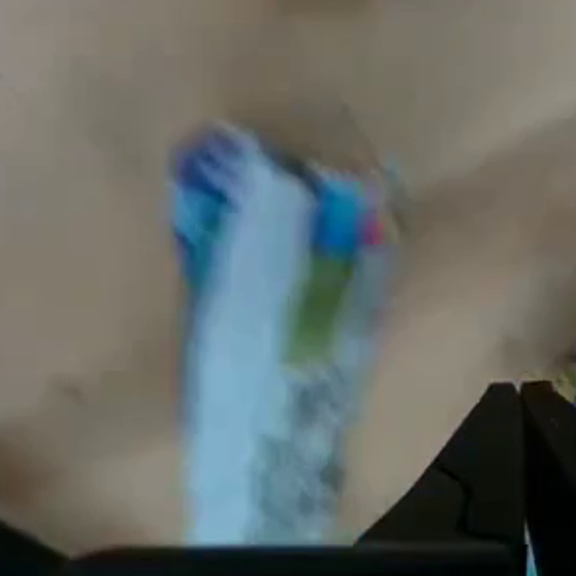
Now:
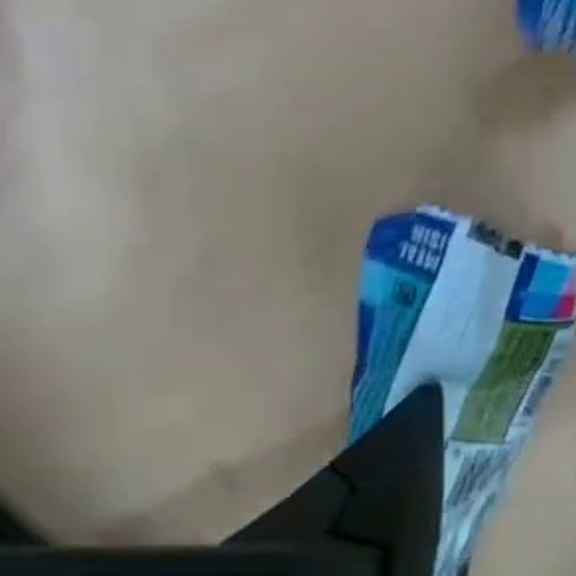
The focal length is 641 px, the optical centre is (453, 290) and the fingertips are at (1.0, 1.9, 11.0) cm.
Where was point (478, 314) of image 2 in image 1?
[285, 251]
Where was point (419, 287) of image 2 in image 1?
[227, 217]
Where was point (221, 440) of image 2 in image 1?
[59, 357]
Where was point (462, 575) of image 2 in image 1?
[331, 479]
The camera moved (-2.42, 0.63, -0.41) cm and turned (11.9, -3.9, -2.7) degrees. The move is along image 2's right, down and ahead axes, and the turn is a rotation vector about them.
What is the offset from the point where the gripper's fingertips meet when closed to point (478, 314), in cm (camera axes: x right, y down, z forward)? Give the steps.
Same point in image 1: (285, 251)
Lens distortion: small
With the camera's turn undone = (285, 251) rotated by (-11.9, 3.9, 2.7) degrees = (329, 378)
Parallax in x = 329 − 478 = -149 px
Pixels from centre = 329 − 453 = -124 px
Depth = (focal length × move right − pixels from centre × move ahead) / parallax = (641 × (-2.42) − (-124) × (-0.41)) / (-149) = (-1551.22 − 50.84) / (-149) = -1602.06 / (-149) = 10.8 cm
Right of the camera = (x − centre x) × depth / focal length = (478 − 453) × 10.8 / 641 = 0.4 cm
Down from the camera = (y − centre y) × depth / focal length = (314 − 290) × 10.8 / 641 = 0.4 cm
From the fingertips = (right, down, depth) − fingertips = (0.4, 0.4, 10.8) − (1.0, 1.9, 11.0) = (-0.6, -1.5, -0.2) cm
Would closing now pinch that exact spot? maybe
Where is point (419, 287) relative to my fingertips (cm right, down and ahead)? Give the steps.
Same point in image 1: (227, 217)
Lens distortion: small
With the camera's turn undone = (227, 217) rotated by (-11.9, 3.9, 2.7) degrees = (276, 341)
Parallax in x = 276 − 419 = -143 px
Pixels from centre = 276 − 453 = -177 px
Depth = (focal length × move right − pixels from centre × move ahead) / parallax = (641 × (-2.42) − (-177) × (-0.41)) / (-143) = (-1551.22 − 72.57) / (-143) = -1623.79 / (-143) = 11.4 cm
Right of the camera = (x − centre x) × depth / focal length = (419 − 453) × 11.4 / 641 = -0.6 cm
Down from the camera = (y − centre y) × depth / focal length = (287 − 290) × 11.4 / 641 = -0.1 cm
From the fingertips = (right, down, depth) − fingertips = (-0.6, -0.1, 11.4) − (1.0, 1.9, 11.0) = (-1.6, -2.0, 0.4) cm
Would closing now pinch that exact spot? maybe
